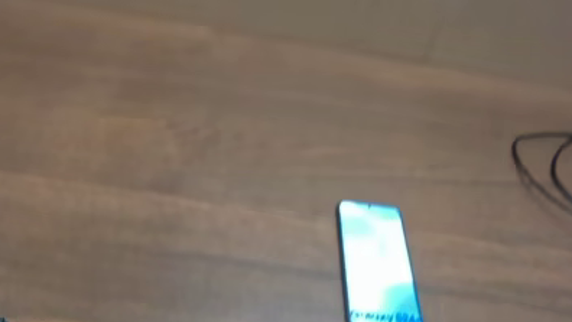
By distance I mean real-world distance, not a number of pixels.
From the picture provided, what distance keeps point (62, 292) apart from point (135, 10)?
515 mm

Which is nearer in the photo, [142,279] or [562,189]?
[142,279]

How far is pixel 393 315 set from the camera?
0.46 metres

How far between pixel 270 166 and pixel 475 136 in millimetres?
326

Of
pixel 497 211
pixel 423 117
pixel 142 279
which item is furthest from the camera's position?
pixel 423 117

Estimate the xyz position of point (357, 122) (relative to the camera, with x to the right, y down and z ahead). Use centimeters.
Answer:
(10.0, -5.4, 68.6)

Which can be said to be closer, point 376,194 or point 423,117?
point 376,194

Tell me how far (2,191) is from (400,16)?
63.5cm

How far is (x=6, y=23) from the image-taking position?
0.68 metres

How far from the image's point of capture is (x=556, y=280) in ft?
1.81

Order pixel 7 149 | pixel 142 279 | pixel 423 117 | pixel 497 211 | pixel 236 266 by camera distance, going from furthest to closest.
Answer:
1. pixel 423 117
2. pixel 497 211
3. pixel 7 149
4. pixel 236 266
5. pixel 142 279

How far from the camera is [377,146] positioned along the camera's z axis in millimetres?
656

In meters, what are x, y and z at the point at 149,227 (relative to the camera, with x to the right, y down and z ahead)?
(-0.145, 0.070, 0.482)

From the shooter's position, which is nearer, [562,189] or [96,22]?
[562,189]

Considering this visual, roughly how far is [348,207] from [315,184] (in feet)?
0.17

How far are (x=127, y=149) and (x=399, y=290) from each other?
347 mm

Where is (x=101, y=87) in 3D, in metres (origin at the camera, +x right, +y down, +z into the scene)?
(-0.250, -0.100, 0.623)

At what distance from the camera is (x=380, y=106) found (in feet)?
2.38

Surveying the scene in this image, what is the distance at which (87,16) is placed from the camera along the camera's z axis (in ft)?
2.41

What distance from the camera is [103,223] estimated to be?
473mm

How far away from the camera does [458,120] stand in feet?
2.43

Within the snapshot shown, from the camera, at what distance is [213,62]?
2.350ft

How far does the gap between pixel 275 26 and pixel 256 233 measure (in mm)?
414
